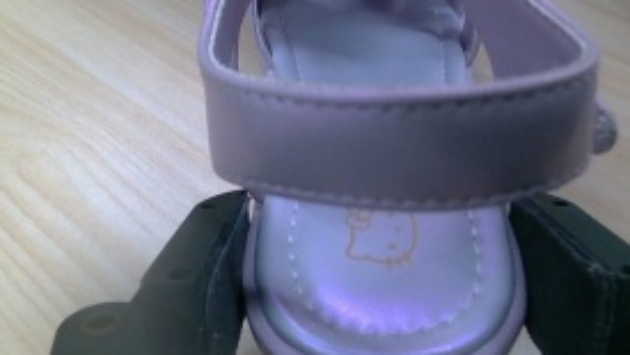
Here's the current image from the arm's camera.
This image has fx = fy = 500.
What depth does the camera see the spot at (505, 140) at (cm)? 6.2
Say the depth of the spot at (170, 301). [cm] 6.7
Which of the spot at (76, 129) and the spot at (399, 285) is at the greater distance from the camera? spot at (76, 129)
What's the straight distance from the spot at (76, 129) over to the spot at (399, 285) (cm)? 12.1
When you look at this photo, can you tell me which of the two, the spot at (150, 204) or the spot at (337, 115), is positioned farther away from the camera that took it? spot at (150, 204)
